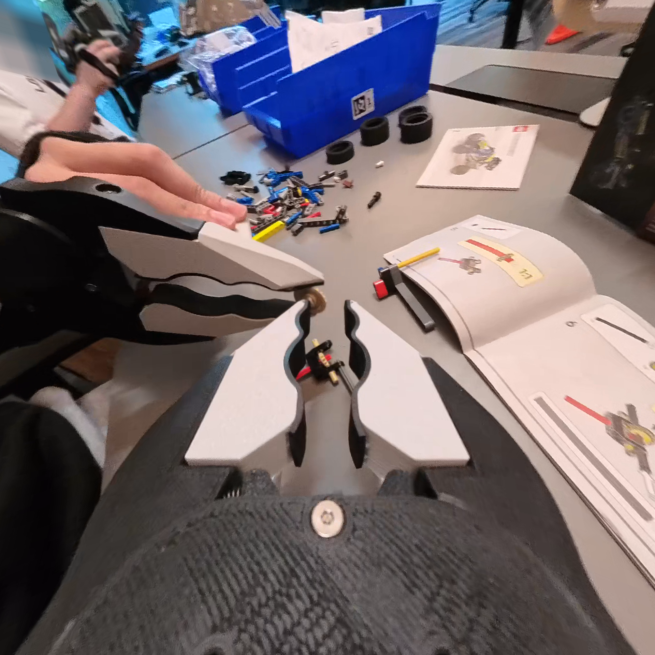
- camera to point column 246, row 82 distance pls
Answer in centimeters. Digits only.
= 50.8
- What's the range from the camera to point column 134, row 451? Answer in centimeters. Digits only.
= 6.4
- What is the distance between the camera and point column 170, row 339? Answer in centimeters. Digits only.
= 17.0
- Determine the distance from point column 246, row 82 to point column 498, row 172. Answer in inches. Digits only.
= 19.2
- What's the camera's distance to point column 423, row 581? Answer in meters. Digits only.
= 0.043
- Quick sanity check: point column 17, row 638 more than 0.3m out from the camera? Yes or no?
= no
